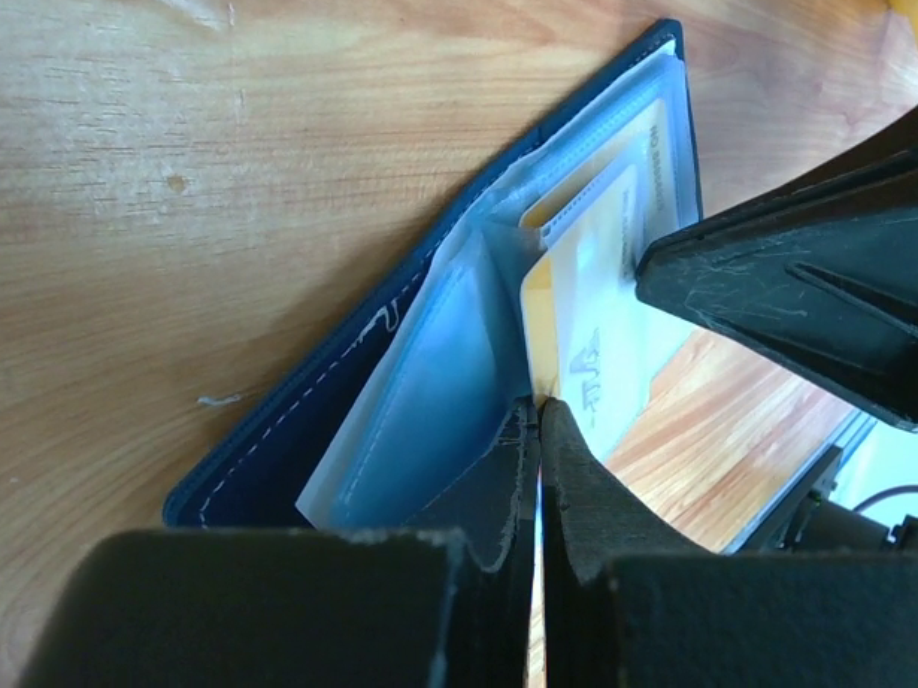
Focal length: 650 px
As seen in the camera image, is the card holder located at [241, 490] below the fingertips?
yes
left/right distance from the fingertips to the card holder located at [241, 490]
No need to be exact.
5 cm to the left
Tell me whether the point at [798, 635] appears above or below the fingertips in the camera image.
below
